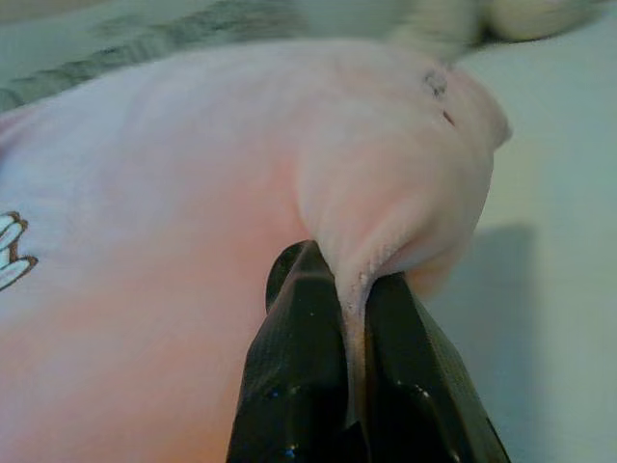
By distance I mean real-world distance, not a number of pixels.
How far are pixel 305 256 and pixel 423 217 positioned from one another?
25 mm

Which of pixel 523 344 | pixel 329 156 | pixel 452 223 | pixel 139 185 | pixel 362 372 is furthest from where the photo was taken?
pixel 523 344

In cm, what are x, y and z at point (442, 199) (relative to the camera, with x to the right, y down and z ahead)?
(3.0, -0.7, 8.7)

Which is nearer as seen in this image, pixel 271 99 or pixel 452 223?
pixel 452 223

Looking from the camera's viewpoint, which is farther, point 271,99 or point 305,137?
point 271,99

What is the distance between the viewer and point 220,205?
12.7 centimetres

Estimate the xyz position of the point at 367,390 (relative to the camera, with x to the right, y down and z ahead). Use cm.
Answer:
(1.0, 2.6, 6.5)

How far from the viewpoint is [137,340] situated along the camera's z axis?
96 millimetres

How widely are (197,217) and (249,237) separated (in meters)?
0.023

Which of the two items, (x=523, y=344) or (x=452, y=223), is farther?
(x=523, y=344)

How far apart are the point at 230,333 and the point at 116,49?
0.792 meters

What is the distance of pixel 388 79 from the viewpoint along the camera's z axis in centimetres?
15.7

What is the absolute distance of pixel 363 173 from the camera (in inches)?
3.54

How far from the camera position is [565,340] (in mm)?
288

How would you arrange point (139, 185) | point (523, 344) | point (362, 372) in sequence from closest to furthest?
point (362, 372)
point (139, 185)
point (523, 344)

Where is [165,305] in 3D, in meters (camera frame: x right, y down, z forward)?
(-0.035, 0.019, 0.100)

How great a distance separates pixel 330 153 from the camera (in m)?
0.111

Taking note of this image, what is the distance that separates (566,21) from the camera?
0.849 m

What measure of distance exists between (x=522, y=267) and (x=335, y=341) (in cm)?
34.8

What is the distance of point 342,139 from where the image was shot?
11.5cm

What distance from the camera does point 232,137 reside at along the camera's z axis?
0.479ft

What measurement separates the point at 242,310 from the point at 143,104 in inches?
4.56

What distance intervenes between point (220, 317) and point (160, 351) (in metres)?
0.020
